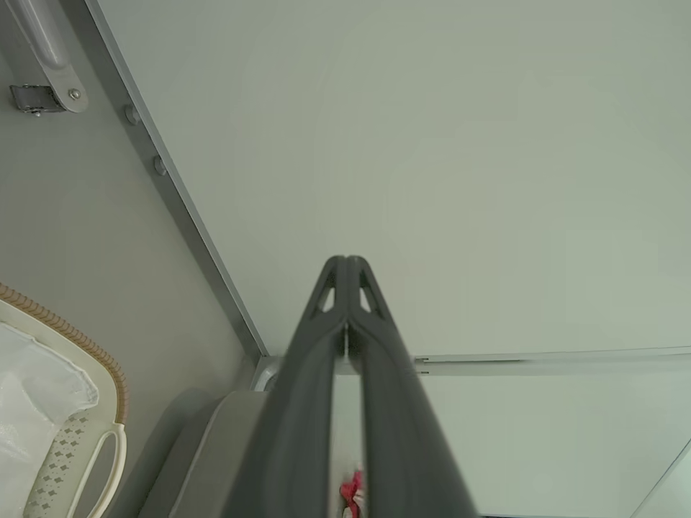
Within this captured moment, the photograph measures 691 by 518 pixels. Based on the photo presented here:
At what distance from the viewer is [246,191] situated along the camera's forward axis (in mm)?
639

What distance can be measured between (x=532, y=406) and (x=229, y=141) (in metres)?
0.948

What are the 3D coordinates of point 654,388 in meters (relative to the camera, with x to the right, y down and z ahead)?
(0.721, 0.304, 0.814)

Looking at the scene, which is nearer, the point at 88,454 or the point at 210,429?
the point at 88,454

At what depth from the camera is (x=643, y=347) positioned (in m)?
0.740

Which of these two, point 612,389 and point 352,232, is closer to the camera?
point 352,232

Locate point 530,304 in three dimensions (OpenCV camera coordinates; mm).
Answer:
(374, 92, 715)

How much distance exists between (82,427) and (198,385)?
362 mm

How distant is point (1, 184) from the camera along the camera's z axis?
416 millimetres

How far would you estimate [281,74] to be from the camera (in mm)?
513

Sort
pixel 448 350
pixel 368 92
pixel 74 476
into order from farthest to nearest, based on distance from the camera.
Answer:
1. pixel 448 350
2. pixel 368 92
3. pixel 74 476

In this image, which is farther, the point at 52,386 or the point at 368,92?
the point at 368,92

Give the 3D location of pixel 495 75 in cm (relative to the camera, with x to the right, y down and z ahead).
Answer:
(20.6, -25.3, 47.4)

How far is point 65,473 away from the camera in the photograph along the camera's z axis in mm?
381

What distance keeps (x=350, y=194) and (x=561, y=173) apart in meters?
0.334

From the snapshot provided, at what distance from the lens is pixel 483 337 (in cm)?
79.2

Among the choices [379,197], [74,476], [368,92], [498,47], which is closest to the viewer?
[74,476]

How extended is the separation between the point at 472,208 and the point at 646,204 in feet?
0.861

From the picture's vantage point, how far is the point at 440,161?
0.561 meters

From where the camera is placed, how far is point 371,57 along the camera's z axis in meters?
0.485

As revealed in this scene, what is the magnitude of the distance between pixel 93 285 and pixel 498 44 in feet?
2.254

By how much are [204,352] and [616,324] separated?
876mm

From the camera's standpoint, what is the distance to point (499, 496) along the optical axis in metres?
1.220
